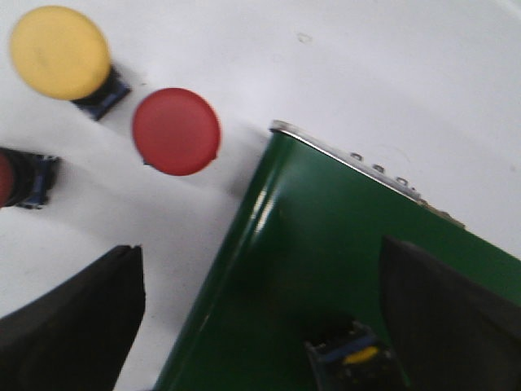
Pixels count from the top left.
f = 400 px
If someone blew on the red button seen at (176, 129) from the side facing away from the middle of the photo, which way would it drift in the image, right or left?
right
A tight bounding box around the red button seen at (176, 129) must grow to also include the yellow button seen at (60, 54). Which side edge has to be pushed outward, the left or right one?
left
